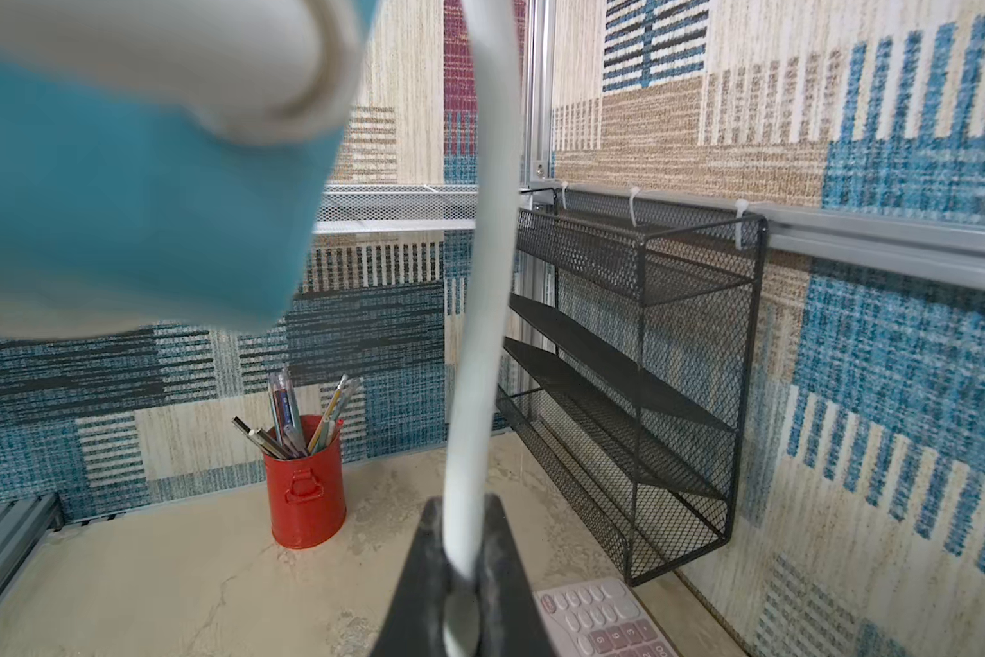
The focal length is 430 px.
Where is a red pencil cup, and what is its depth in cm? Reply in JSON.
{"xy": [307, 480], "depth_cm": 50.8}
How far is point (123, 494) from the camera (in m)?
0.645
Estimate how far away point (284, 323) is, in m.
0.662
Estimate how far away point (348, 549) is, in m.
0.524
